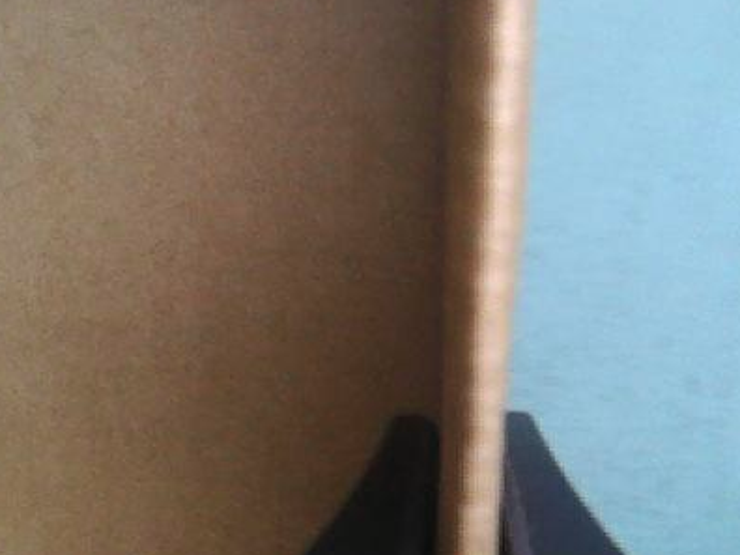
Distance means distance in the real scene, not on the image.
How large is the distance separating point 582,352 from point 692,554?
0.245 ft

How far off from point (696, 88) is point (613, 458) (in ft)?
0.411

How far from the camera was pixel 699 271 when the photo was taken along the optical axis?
0.977 ft

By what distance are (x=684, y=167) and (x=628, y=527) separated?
119 mm

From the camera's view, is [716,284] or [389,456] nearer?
[389,456]

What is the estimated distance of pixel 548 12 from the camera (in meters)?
0.294

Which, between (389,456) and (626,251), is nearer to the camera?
(389,456)

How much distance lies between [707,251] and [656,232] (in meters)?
0.019

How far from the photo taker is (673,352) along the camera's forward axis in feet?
0.973

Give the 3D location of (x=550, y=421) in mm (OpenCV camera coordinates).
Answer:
(57, 46, 292)

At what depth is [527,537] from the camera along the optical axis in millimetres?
88

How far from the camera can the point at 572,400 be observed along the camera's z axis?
0.961 feet

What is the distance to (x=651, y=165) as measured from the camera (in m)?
0.297

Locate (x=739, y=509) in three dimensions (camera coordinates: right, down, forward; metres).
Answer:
(0.121, 0.076, 0.298)

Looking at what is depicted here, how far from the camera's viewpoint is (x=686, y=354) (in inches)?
11.69

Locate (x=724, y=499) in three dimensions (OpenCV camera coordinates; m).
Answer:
(0.116, 0.073, 0.298)

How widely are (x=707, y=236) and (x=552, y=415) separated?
7.9cm

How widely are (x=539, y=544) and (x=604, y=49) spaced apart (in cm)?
24.0

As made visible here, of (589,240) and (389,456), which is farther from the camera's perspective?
(589,240)

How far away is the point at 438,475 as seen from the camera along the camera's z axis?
0.334 feet

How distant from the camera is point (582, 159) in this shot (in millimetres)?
294
